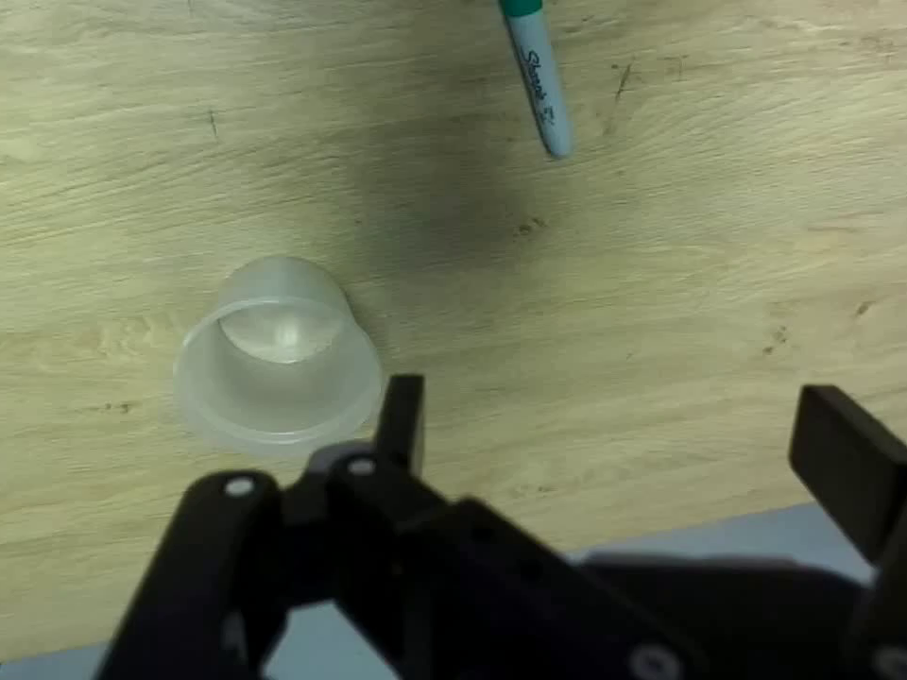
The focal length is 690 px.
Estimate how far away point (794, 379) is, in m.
0.610
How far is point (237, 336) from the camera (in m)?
0.466
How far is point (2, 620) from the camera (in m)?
0.571
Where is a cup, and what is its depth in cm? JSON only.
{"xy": [281, 372], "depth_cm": 48.2}
